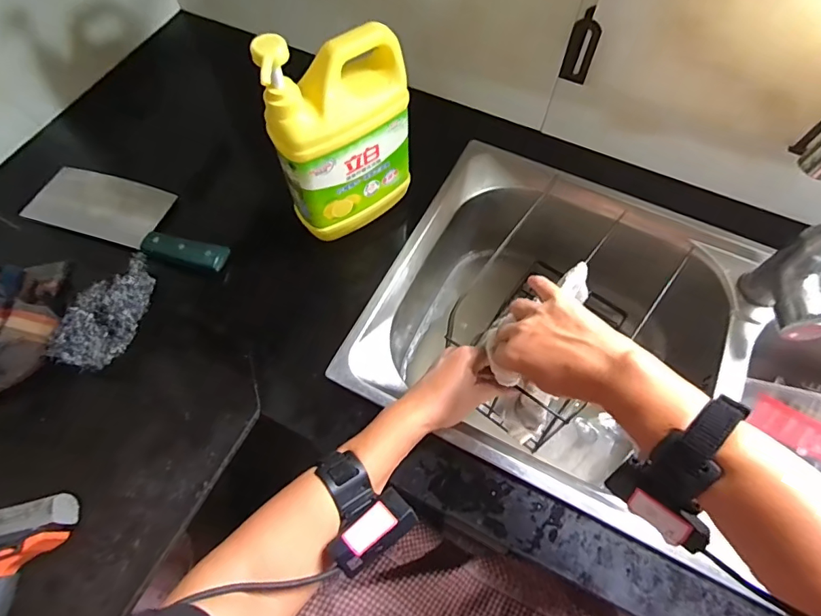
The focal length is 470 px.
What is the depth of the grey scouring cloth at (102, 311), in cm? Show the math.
Opposite edges: (138, 252), (77, 367)
Actual size ~ 14.5 cm
Apparent size = sqrt((138 - 77)**2 + (367 - 252)**2) = 130 px
Depth = focal length * actual size / apparent size = 470 * 14.5 / 130 = 52.4 cm
